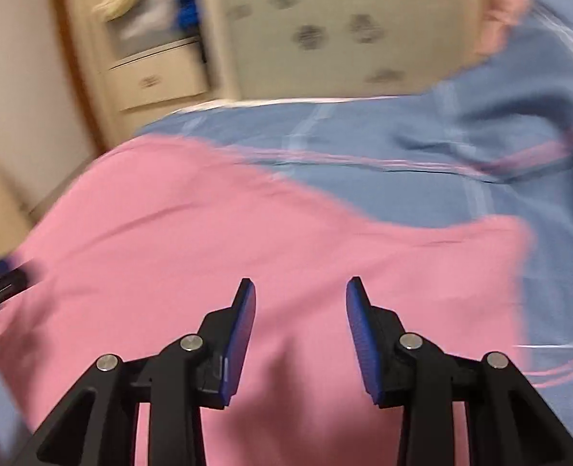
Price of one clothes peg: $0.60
Camera distance of the blue striped bedspread near <548, 167>, in centimeters? No need to be exact.
Answer: 31 cm
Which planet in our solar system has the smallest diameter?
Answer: Mercury has the smallest diameter of the planets in our solar system.
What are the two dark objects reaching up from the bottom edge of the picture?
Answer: They are the black fingers of a gripper.
Give the 3D distance separating the point at <129, 374> and the blue striped bedspread near <548, 167>. I need it in centimeters. No need to be exact.
Answer: 53 cm
What's the as-the-crow-flies distance from the point at <514, 98> to the point at <237, 47>, in centimeters? No need to be exact.
Answer: 77 cm
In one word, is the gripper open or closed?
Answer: Open
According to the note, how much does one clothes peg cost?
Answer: One clothes peg costs $0.60.
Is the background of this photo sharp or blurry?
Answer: The background is blurry.
